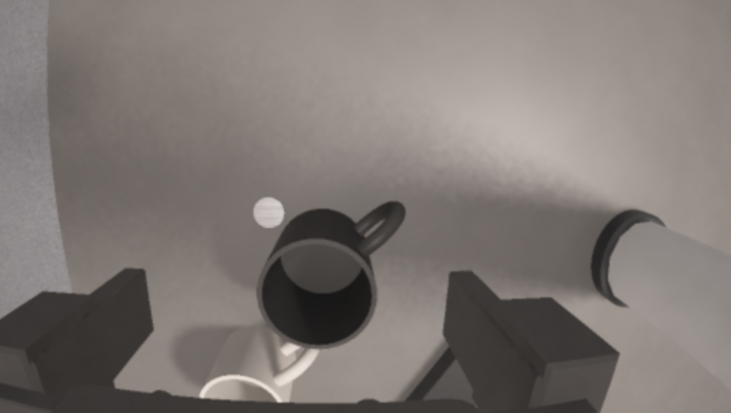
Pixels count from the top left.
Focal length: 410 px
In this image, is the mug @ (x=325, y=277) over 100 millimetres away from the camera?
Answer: yep
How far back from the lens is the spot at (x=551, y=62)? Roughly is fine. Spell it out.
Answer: two hundred ninety-eight millimetres
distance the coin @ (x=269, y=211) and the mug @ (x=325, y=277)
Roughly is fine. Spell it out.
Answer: sixty-seven millimetres
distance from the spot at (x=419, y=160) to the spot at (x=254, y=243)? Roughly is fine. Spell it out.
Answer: one hundred forty-two millimetres
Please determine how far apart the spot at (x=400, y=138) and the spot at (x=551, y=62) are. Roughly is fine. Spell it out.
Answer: one hundred forty-three millimetres
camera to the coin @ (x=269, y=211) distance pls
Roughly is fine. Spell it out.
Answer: three hundred six millimetres
